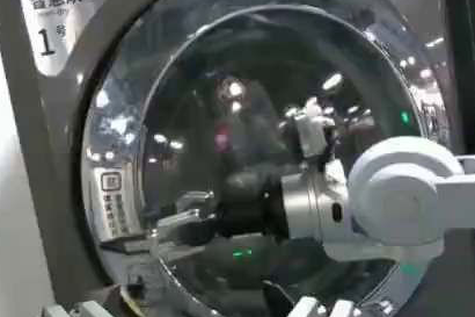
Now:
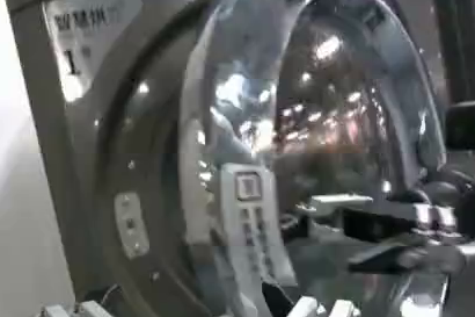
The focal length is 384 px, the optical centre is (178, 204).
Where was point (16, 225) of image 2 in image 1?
[20, 210]
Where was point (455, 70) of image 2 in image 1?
[462, 52]
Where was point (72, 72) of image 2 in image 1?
[47, 52]
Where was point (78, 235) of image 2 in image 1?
[51, 217]
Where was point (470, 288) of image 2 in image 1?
[468, 284]
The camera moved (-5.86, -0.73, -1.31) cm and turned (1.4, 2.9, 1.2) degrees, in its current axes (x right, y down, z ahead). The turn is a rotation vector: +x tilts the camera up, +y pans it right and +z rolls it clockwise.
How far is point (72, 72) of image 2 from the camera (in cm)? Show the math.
Same point in image 1: (47, 52)
Lens distortion: small
Without the rotation = (47, 52) rotated by (-1.4, -2.9, -1.2) degrees = (23, 63)
Disparity in x = 23 − 72 = -49 px
Pixels from centre = 23 − 178 = -155 px
Depth = (focal length × move right − pixels from centre × move ahead) / disparity = (384 × (-5.86) − (-155) × (-1.31)) / (-49) = (-2250.24 − 203.05) / (-49) = -2453.29 / (-49) = 50.1 cm
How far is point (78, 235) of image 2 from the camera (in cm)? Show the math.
Same point in image 1: (51, 217)
Lens distortion: small
Without the rotation = (51, 217) rotated by (-1.4, -2.9, -1.2) degrees = (29, 230)
Disparity in x = 29 − 78 = -49 px
Pixels from centre = 29 − 178 = -149 px
Depth = (focal length × move right − pixels from centre × move ahead) / disparity = (384 × (-5.86) − (-149) × (-1.31)) / (-49) = (-2250.24 − 195.19) / (-49) = -2445.43 / (-49) = 49.9 cm
